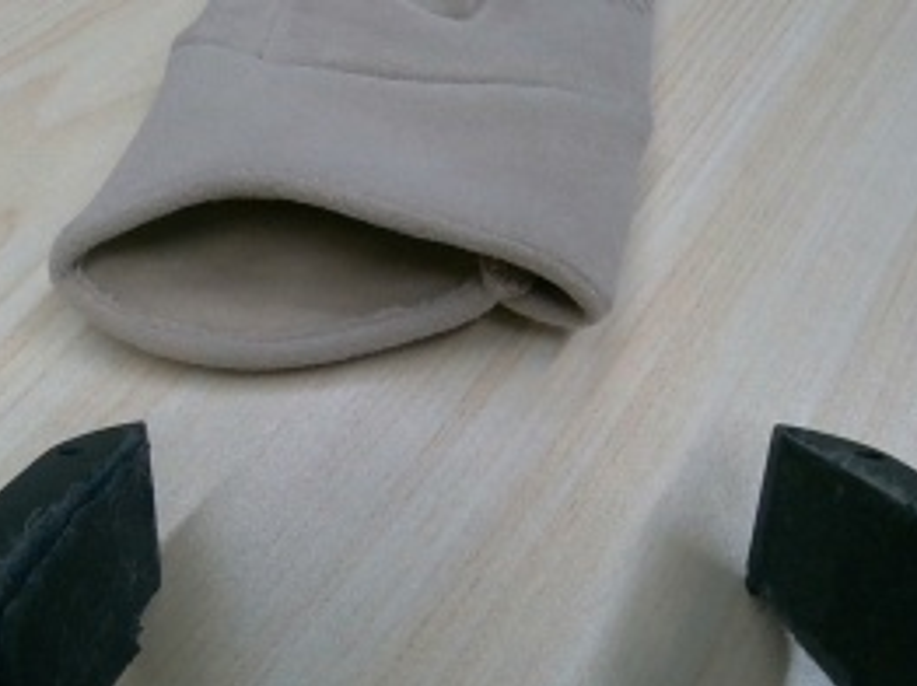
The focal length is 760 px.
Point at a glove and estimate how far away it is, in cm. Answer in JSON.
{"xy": [369, 183], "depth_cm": 11.2}
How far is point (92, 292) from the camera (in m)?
0.117
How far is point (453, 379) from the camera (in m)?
0.119
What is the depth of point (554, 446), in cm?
11.3
